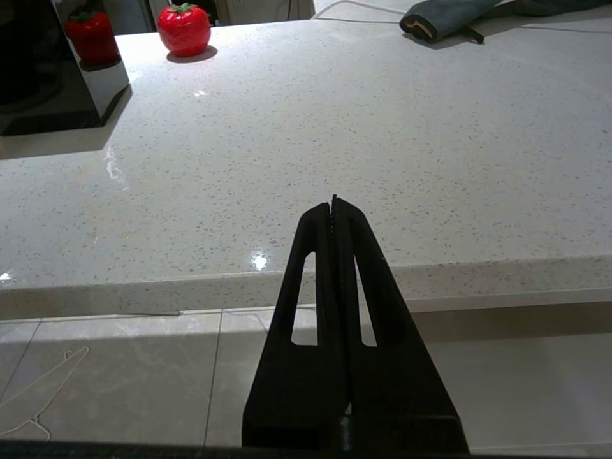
[request] what is distance of the spot at (85, 28) to the camera
(A) 71.3 cm
(B) 43.6 cm
[reply] (B) 43.6 cm
[request] What's the depth to the spot at (13, 342)?
(A) 125.6 cm
(B) 63.7 cm
[reply] (A) 125.6 cm
[request] Is the spot at (46, 259) at a shallower depth than the spot at (155, 116)?
(A) Yes
(B) No
[reply] (A) Yes
[request] depth check: the spot at (257, 112) vs the spot at (512, 22), which is farther
(A) the spot at (512, 22)
(B) the spot at (257, 112)
[reply] (A) the spot at (512, 22)
